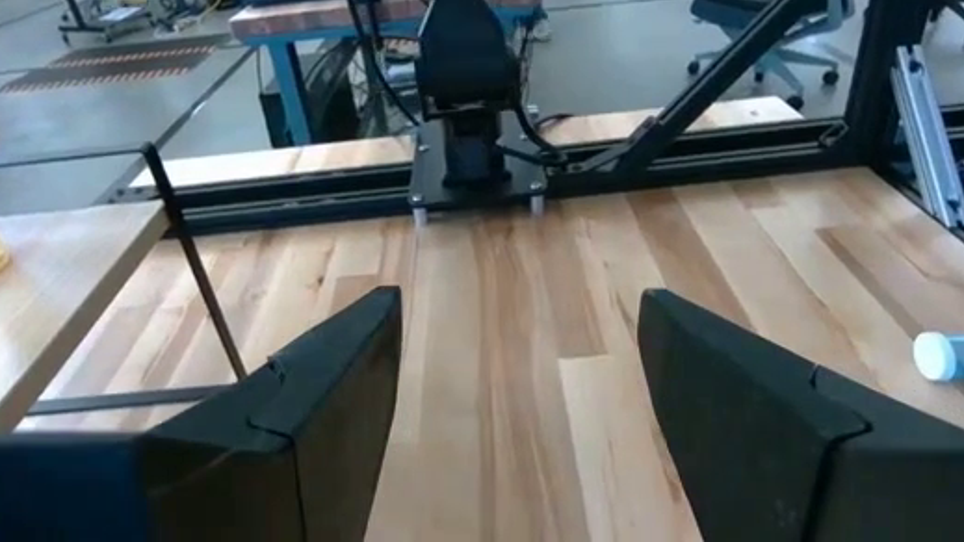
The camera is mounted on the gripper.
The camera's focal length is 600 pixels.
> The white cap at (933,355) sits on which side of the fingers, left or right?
Right.
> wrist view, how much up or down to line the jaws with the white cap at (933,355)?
13.7 cm down.
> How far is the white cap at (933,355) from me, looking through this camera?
34.0 cm.
